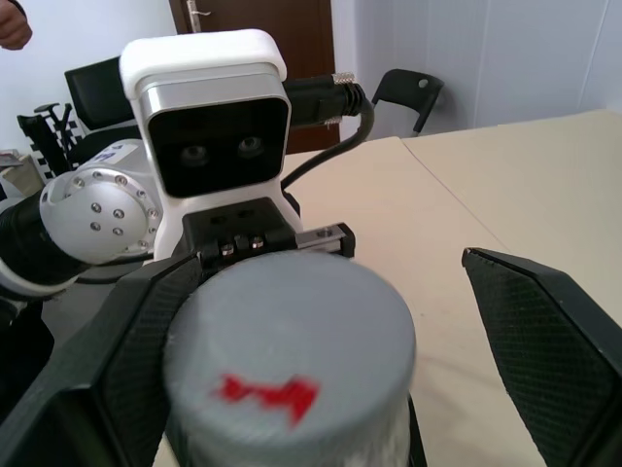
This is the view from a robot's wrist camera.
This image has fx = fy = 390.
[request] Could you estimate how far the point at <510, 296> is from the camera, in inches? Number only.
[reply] 3.1
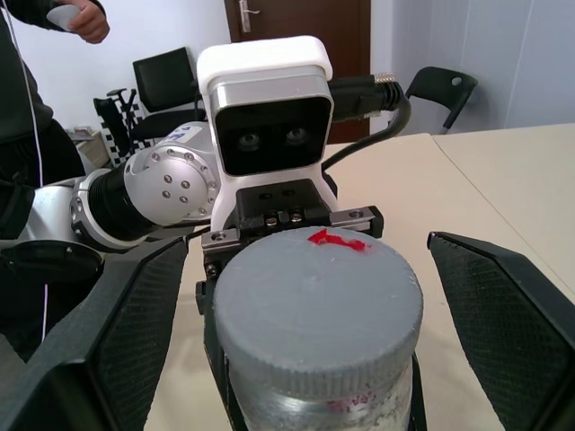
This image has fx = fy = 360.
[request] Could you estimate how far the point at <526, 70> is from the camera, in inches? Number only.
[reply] 34.3
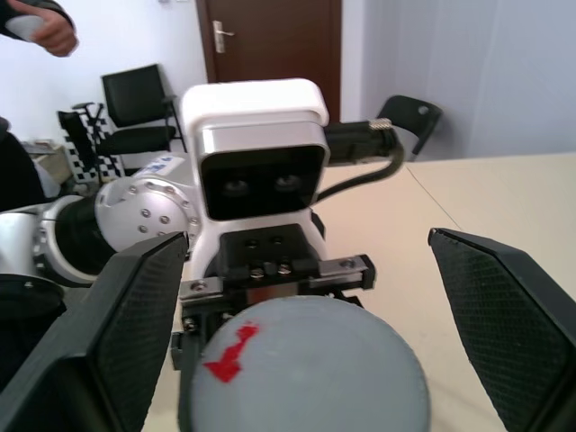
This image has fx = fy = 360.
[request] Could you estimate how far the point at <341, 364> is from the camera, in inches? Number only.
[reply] 3.0
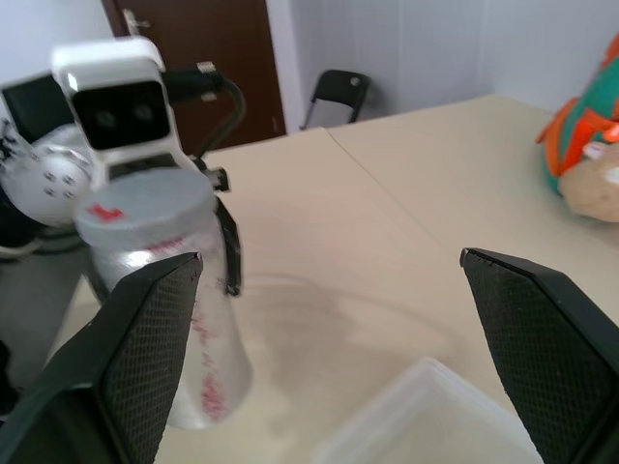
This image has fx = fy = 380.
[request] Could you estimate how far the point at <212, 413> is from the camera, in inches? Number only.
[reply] 6.7
